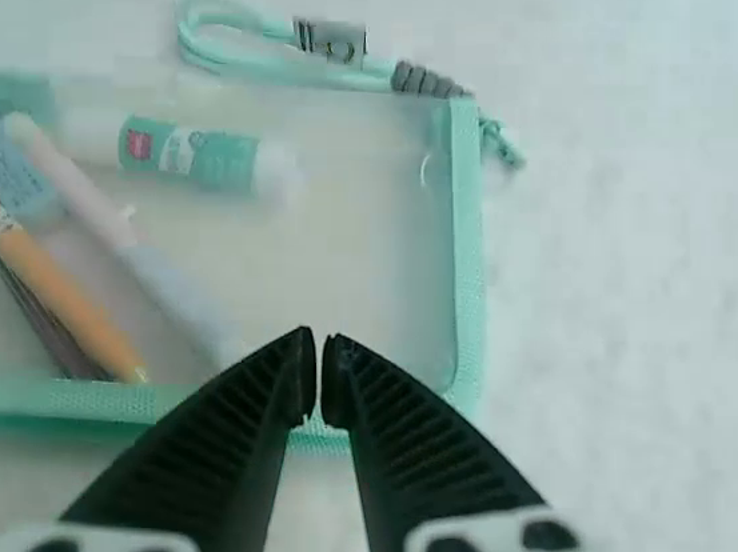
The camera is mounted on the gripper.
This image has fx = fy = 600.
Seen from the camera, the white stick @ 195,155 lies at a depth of 250 mm.
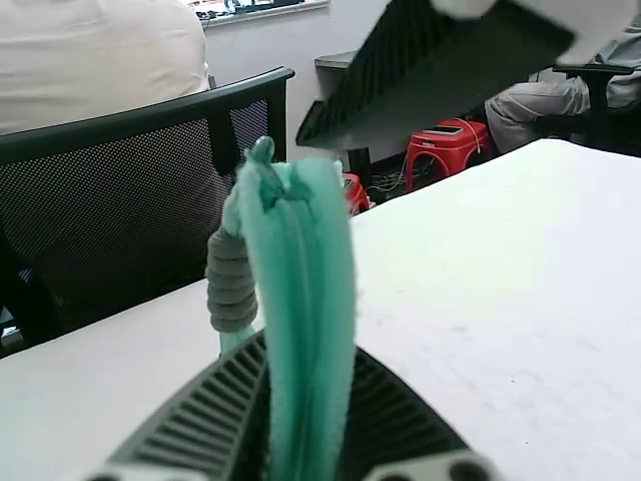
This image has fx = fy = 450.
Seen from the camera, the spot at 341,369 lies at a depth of 96 mm.
